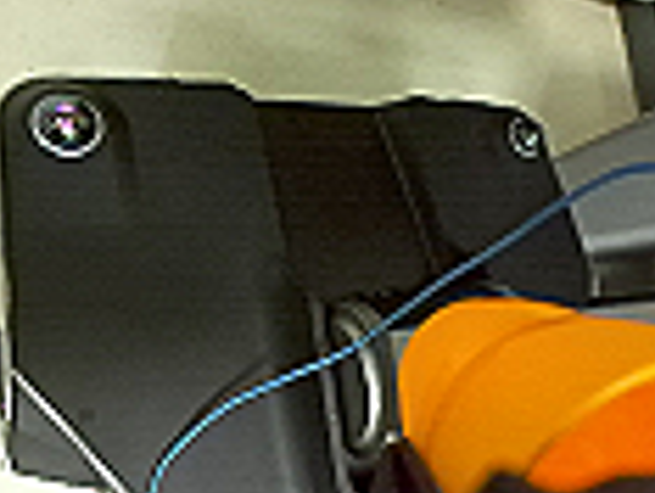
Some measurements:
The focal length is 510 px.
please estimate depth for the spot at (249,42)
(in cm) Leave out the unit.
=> 84.3
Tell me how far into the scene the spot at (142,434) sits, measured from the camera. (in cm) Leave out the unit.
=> 37.4
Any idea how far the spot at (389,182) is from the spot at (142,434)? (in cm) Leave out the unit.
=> 37.0
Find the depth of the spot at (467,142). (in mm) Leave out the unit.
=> 622
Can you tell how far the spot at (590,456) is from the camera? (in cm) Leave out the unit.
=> 15.4
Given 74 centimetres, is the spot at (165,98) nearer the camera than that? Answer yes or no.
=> Yes
